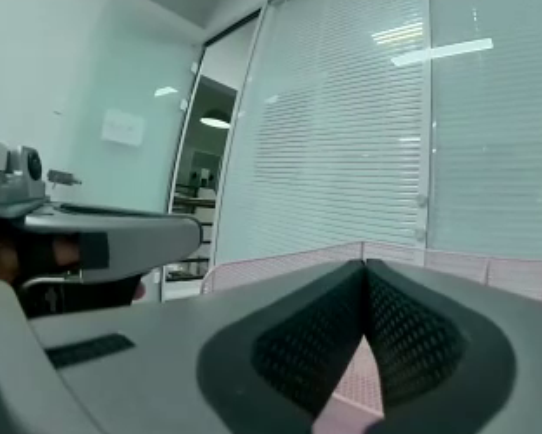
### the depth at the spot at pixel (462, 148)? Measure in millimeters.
551mm

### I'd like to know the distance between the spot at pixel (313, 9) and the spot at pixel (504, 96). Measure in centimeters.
106.0cm

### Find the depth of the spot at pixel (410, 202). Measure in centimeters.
68.5cm

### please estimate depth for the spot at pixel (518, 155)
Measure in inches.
17.2in

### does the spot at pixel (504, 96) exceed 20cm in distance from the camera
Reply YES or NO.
YES

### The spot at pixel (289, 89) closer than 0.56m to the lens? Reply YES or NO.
NO

